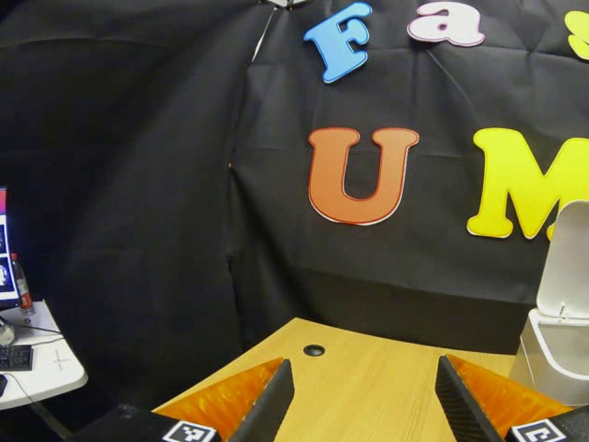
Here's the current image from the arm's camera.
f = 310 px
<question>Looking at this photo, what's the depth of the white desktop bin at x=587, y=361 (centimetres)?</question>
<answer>22.6 centimetres.</answer>
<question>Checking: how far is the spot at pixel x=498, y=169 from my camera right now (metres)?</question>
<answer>0.510 metres.</answer>
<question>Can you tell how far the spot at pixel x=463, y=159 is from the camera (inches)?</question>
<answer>21.9 inches.</answer>
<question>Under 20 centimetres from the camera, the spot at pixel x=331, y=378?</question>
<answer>No.</answer>
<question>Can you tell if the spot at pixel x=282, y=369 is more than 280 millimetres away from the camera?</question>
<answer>No.</answer>
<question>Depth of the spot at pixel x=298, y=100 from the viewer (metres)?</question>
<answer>0.780 metres.</answer>
